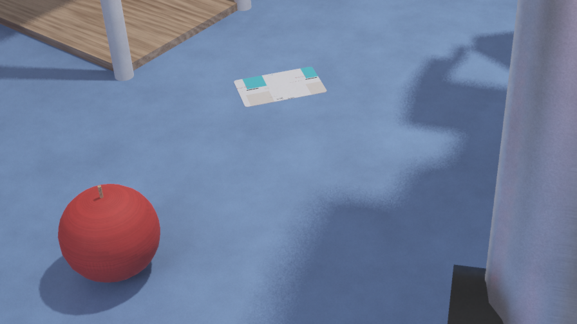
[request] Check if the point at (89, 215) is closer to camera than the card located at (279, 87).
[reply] yes
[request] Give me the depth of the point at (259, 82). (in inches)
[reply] 34.7 inches
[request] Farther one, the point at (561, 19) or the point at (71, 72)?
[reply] the point at (71, 72)
